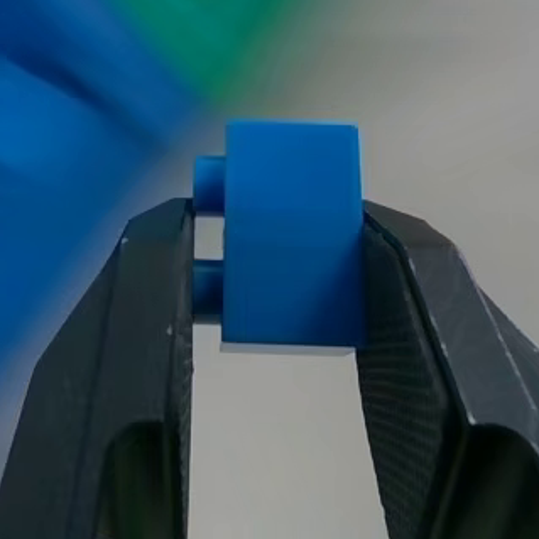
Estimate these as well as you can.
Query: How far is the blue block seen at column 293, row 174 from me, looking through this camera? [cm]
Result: About 8.8 cm.
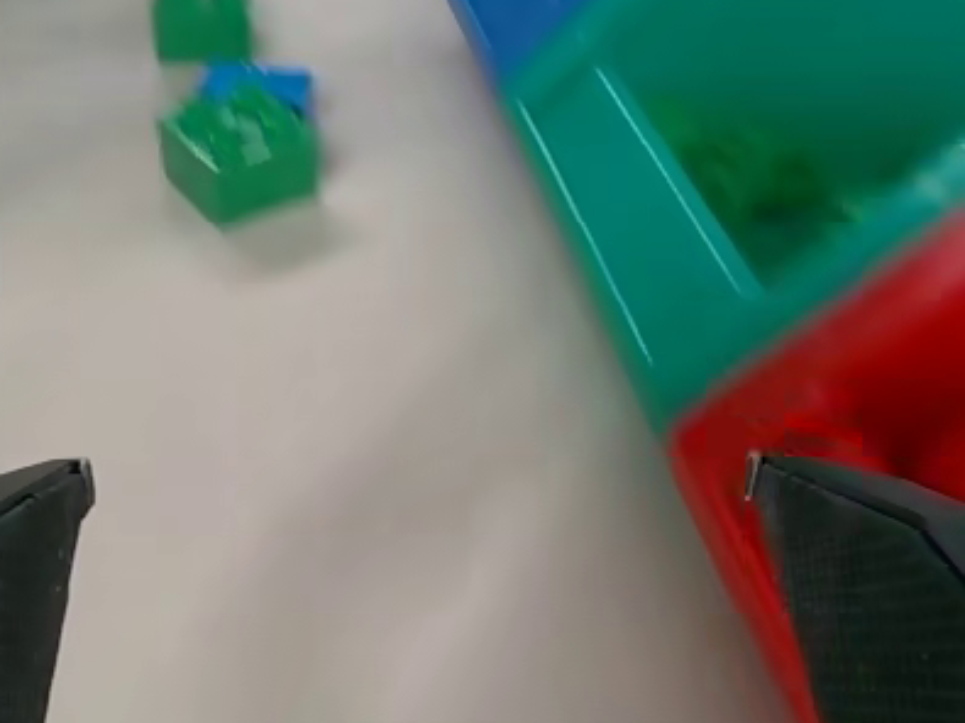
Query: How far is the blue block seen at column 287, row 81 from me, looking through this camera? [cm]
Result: About 28.0 cm.
